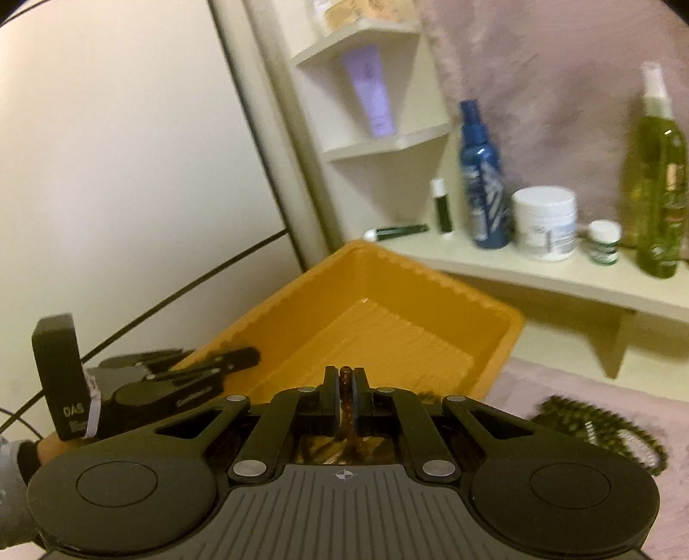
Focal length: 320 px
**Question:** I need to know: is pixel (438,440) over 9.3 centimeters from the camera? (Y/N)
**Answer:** N.

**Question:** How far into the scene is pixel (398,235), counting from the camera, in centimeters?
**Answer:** 40.0 centimeters.

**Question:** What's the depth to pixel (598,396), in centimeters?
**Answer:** 21.3 centimeters.

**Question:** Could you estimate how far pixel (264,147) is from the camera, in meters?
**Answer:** 0.513 meters.

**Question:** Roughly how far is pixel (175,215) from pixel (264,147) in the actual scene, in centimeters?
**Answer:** 19.6 centimeters.

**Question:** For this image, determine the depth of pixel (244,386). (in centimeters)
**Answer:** 29.7 centimeters.

